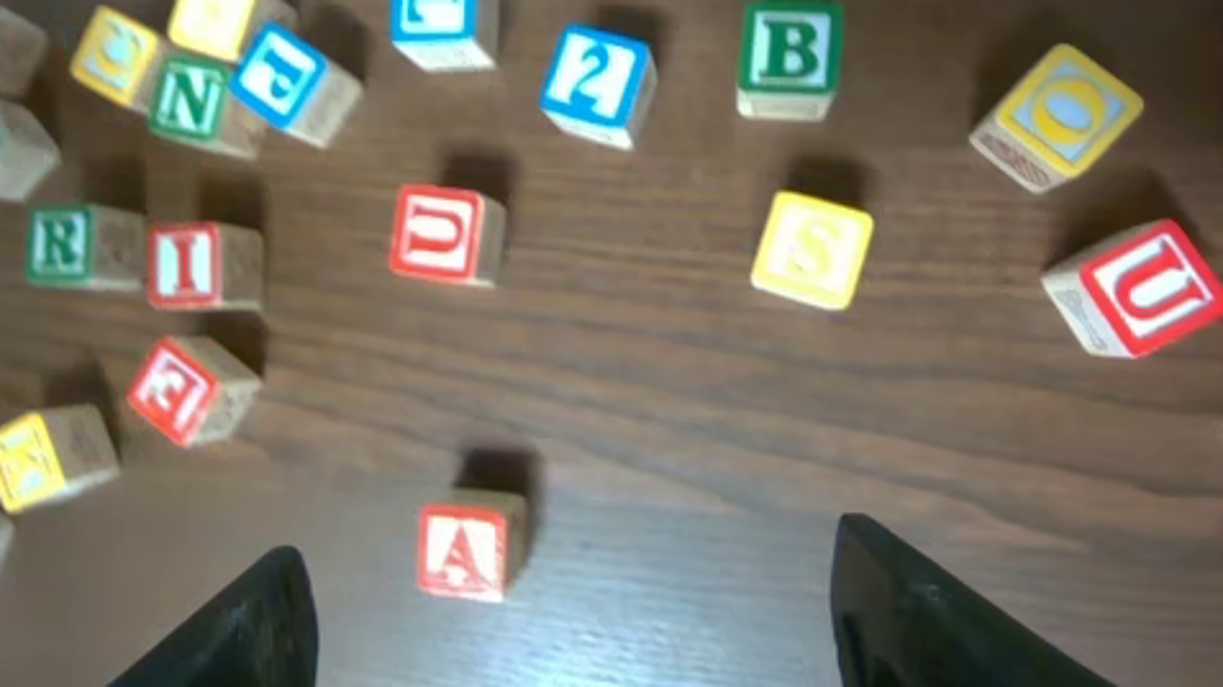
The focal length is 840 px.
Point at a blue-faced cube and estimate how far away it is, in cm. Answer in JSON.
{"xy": [603, 75], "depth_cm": 27.2}
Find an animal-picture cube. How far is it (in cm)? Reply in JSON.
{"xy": [1049, 132], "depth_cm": 24.1}
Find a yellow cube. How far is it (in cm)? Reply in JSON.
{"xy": [816, 239], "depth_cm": 25.5}
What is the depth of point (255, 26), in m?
0.309
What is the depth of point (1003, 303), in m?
0.270
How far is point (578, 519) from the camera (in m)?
0.298
